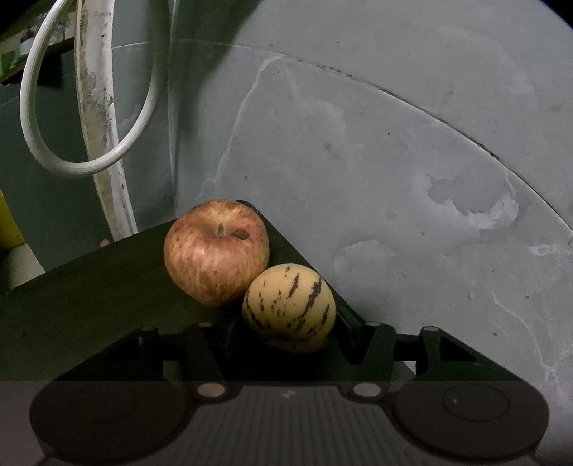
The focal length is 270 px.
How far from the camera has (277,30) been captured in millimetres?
144

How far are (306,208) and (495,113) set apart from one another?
0.479ft

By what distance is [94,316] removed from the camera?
0.469 ft

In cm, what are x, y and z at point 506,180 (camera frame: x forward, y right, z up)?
(8.5, 9.5, 3.0)

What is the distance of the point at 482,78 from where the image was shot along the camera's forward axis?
73mm

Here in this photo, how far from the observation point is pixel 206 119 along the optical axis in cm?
26.9

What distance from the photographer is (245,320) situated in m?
0.141

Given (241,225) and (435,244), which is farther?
(241,225)

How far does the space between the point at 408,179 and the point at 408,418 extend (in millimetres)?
116

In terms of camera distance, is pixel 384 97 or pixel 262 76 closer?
pixel 384 97

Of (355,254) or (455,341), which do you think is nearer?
(455,341)

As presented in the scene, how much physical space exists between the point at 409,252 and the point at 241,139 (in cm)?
17.8

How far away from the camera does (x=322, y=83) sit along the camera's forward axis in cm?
14.0

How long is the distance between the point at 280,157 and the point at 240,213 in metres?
0.067

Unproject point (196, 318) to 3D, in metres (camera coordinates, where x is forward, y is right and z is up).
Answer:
(0.163, -0.061, -0.046)

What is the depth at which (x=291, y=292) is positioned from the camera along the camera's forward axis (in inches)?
5.18

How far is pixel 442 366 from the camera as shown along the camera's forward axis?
0.212ft

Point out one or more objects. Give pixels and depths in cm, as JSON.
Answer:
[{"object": "dark table", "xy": [90, 304], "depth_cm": 14.7}, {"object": "red-streaked apple", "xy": [216, 252], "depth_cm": 14.1}]
